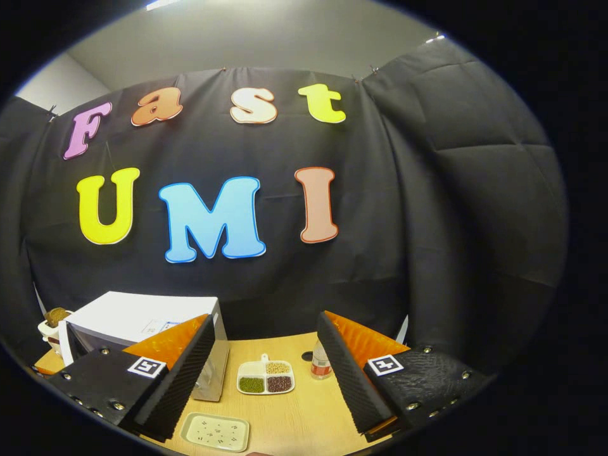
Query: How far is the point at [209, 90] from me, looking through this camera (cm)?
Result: Around 60.4 centimeters.
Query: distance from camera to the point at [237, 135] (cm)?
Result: 64.4 centimeters.
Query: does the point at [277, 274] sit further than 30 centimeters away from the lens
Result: yep
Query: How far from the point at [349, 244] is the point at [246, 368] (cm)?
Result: Around 61.7 centimeters, point to point.
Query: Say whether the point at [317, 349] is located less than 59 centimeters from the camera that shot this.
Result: yep
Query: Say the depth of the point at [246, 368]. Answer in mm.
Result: It's about 477 millimeters away.
